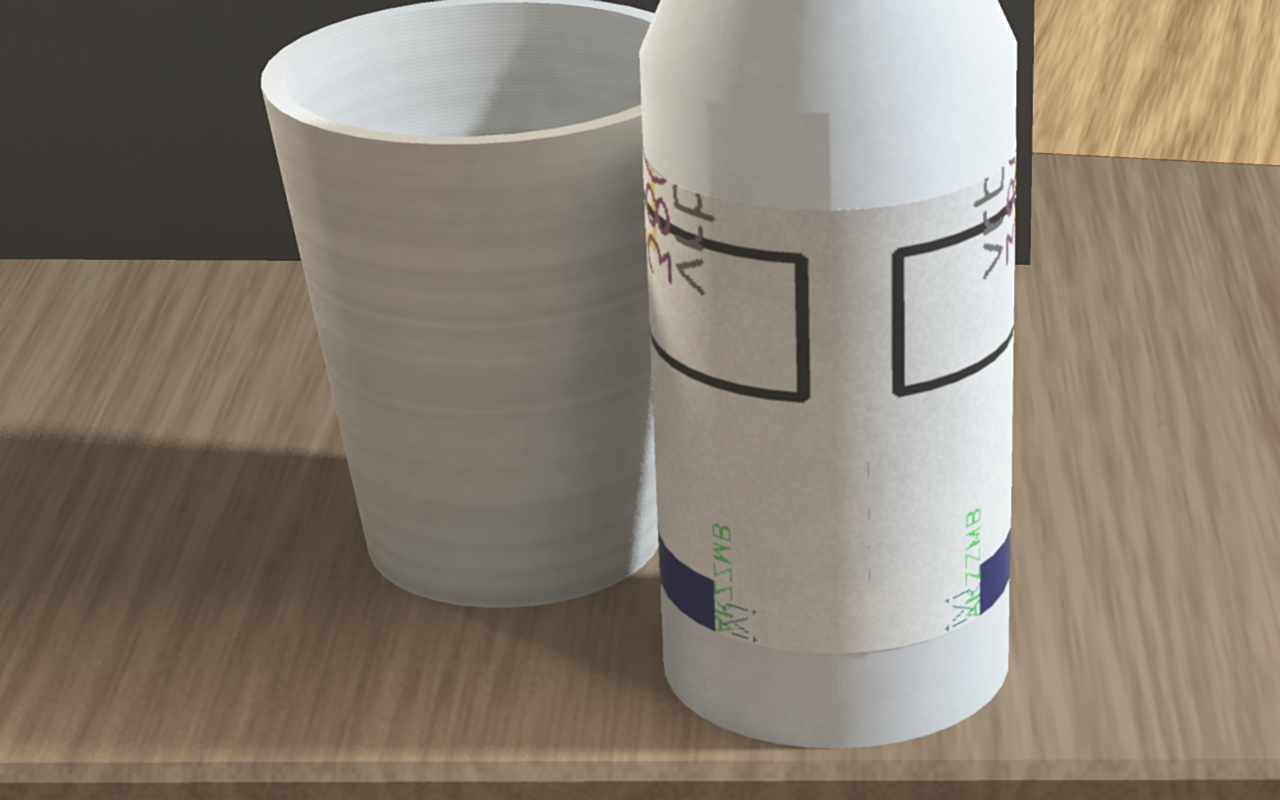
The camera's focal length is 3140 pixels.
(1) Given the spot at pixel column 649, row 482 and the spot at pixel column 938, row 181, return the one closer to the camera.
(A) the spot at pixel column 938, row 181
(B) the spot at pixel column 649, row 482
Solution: A
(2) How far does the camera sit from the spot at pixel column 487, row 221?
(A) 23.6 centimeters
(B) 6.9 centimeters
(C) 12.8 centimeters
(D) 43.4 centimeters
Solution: D
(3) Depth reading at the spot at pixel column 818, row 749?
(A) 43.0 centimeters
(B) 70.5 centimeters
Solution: A
